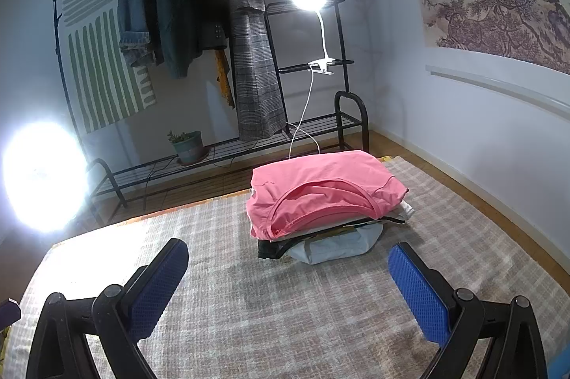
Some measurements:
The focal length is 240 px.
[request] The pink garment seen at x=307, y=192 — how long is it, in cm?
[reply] 25.8
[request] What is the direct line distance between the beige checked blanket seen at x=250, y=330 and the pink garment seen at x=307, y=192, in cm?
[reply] 24.9
